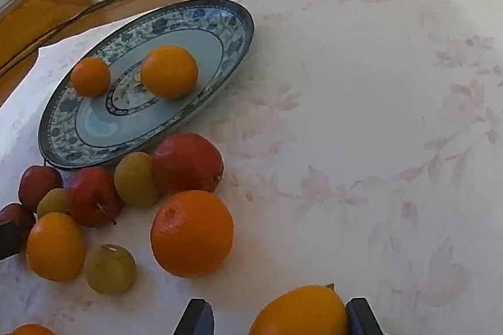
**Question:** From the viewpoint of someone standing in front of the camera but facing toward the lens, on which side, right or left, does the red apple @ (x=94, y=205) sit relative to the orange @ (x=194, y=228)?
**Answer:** Right

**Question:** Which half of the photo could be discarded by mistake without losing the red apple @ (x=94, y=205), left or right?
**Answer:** Right

